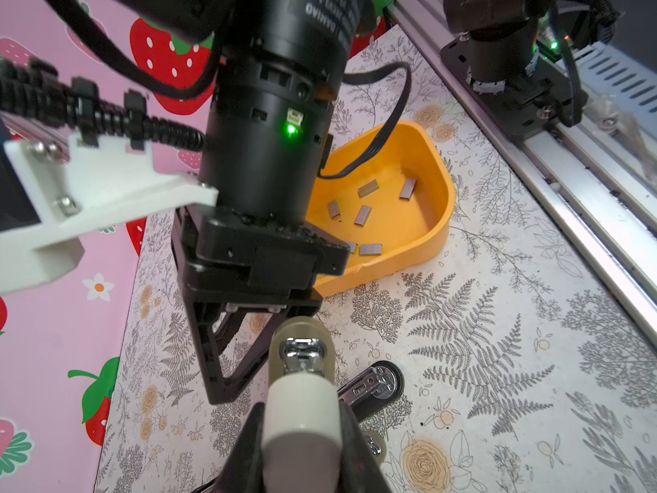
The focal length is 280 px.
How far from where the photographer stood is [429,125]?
1.305 ft

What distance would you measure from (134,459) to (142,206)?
493mm

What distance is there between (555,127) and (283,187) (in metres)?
0.340

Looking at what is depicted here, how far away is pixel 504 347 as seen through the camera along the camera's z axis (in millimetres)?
259

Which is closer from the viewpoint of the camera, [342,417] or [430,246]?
[342,417]

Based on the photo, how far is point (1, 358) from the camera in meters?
0.387

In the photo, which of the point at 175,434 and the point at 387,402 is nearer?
the point at 387,402

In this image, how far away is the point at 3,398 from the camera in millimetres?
371

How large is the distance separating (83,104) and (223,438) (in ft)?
1.236

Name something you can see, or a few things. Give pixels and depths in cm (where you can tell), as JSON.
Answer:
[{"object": "yellow tray", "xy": [440, 222]}, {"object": "small white stapler", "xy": [300, 426], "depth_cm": 6.7}]

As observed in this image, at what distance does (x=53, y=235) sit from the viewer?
0.089 m

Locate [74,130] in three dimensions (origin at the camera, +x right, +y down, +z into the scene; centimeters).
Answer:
(-9.9, -4.2, 10.0)

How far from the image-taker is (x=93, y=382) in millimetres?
482

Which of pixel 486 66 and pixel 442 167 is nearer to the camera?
pixel 442 167

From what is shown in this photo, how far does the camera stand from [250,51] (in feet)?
0.352

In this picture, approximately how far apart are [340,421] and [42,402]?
621mm

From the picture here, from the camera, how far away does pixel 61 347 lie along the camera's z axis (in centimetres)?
46.2

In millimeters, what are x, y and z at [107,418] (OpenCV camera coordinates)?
(-428, 310, 480)
